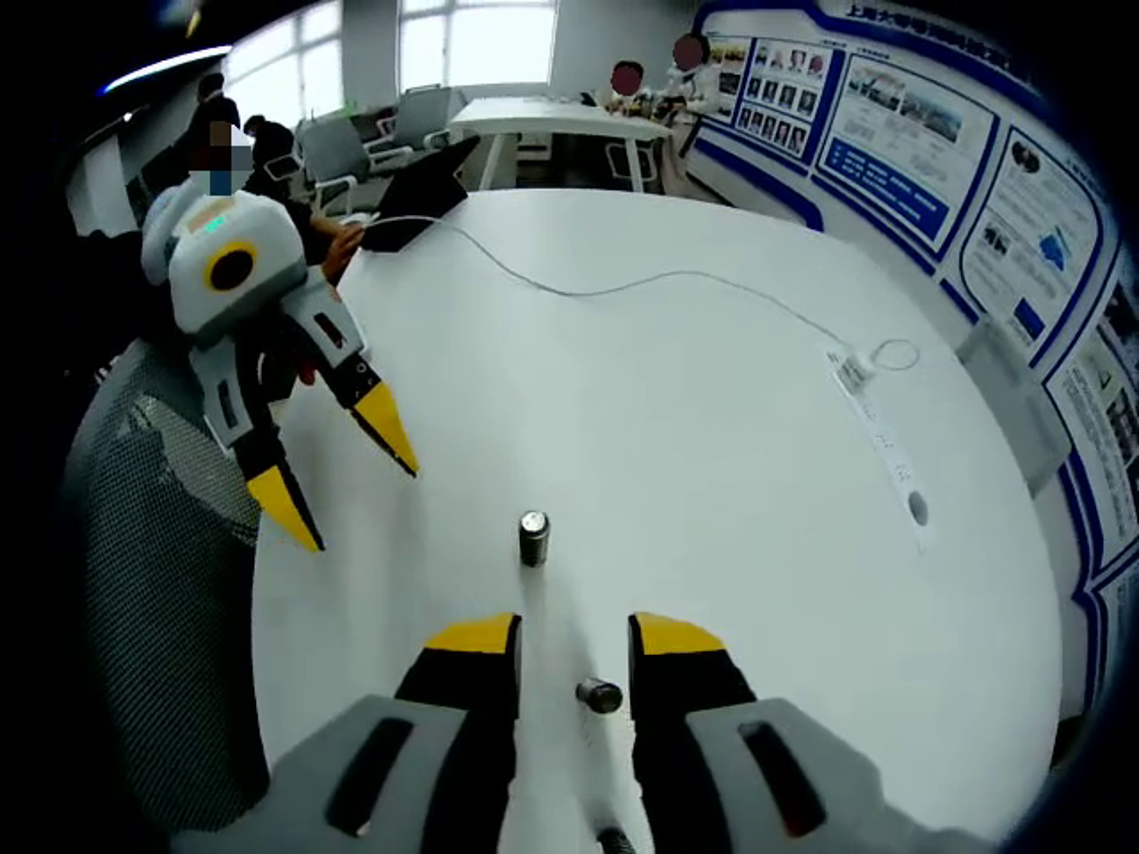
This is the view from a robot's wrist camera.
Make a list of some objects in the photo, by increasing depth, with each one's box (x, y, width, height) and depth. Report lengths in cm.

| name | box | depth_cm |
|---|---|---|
| metal cylinder | [575, 678, 48, 35] | 13.3 |
| metal cylinder | [518, 511, 32, 57] | 17.7 |
| white table | [253, 190, 808, 662] | 28.1 |
| black laptop | [361, 135, 120, 118] | 43.9 |

